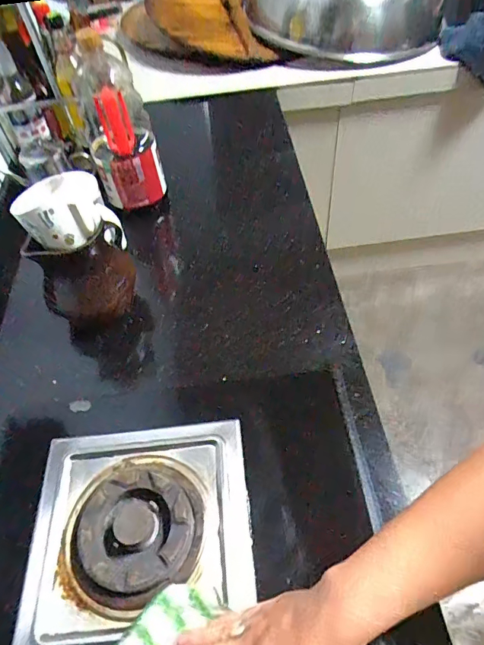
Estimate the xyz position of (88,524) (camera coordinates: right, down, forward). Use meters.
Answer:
(-0.161, 0.213, 0.467)

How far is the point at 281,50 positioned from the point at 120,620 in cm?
122.9

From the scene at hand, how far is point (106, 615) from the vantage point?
1.421 ft

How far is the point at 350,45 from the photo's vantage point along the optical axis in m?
1.056

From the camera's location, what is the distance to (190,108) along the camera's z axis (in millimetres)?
1197

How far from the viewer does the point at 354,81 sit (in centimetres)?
107.6

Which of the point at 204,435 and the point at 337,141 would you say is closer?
the point at 204,435

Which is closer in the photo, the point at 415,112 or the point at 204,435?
the point at 204,435

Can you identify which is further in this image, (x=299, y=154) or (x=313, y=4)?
(x=299, y=154)

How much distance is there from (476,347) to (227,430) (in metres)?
1.194

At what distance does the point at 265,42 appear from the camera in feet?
3.957

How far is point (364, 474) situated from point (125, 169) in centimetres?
59.7

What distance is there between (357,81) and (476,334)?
0.876m

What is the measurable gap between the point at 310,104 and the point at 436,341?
0.833m

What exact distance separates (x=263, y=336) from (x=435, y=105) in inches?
38.86

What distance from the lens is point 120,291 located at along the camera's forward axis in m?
0.645

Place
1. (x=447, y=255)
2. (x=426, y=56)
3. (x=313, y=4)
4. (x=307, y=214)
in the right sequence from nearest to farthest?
(x=307, y=214) < (x=426, y=56) < (x=313, y=4) < (x=447, y=255)

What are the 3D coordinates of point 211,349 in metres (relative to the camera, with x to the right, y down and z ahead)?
(-0.043, 0.039, 0.635)

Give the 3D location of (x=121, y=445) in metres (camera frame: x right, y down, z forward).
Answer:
(-0.146, 0.149, 0.539)

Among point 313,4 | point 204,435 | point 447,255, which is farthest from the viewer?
point 447,255

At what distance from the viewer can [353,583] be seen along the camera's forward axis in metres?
0.329

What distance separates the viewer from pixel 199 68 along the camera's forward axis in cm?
135.9

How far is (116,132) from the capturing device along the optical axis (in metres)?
0.718
